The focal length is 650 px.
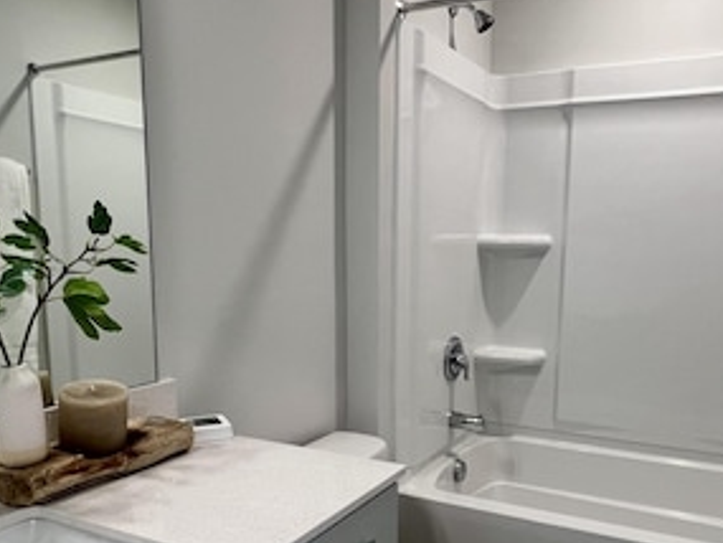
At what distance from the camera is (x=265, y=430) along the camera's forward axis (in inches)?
70.0

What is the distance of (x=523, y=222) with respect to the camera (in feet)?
9.15

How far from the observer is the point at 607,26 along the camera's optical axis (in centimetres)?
264

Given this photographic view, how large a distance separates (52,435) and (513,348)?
198cm

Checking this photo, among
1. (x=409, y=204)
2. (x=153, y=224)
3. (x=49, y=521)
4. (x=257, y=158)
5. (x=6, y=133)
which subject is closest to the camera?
(x=49, y=521)

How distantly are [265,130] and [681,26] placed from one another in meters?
1.73

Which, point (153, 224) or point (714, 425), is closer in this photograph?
point (153, 224)

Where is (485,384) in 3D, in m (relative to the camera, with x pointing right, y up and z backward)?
(0.56, -0.52, -2.82)

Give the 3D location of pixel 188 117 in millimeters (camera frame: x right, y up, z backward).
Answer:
(-380, 333, -1570)

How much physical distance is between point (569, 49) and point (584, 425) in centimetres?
155

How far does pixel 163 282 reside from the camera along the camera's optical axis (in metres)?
1.50

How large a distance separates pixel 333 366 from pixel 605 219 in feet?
4.25

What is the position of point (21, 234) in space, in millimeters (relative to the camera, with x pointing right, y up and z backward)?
(-586, 53, -1213)

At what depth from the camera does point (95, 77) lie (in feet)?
4.52

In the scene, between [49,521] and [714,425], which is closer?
[49,521]

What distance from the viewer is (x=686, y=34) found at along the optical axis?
2.50 metres

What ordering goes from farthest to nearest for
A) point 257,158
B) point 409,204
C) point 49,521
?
point 409,204
point 257,158
point 49,521

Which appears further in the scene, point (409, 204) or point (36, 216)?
point (409, 204)

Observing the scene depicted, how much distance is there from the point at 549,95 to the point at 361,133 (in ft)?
3.49

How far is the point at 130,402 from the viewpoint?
1384mm

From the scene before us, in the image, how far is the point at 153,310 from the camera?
1.47 meters

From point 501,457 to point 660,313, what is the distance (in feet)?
2.89

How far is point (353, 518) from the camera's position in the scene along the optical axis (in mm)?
1075
